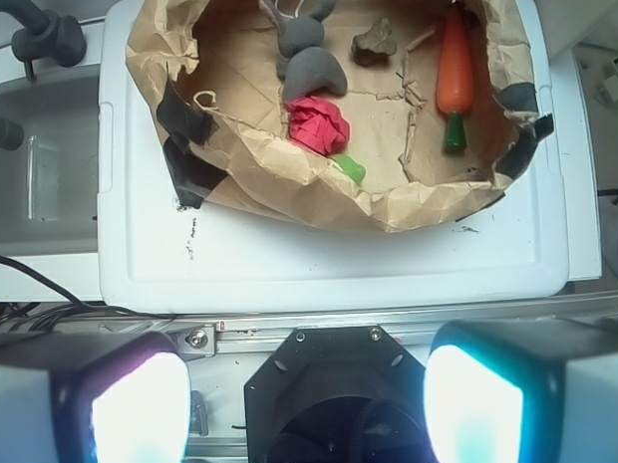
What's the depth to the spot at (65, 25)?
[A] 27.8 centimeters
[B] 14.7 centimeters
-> A
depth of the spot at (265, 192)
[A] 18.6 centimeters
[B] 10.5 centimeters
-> A
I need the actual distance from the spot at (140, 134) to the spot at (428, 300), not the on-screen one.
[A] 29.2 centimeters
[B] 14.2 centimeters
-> A
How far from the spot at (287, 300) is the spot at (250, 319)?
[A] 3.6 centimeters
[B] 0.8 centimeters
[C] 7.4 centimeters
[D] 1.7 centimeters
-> A
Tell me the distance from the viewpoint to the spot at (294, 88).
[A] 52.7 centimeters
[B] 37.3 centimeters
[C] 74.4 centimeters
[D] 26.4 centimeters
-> D
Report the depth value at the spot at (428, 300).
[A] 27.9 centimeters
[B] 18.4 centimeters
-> A
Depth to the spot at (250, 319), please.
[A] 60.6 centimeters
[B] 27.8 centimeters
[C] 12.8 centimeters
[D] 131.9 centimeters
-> B
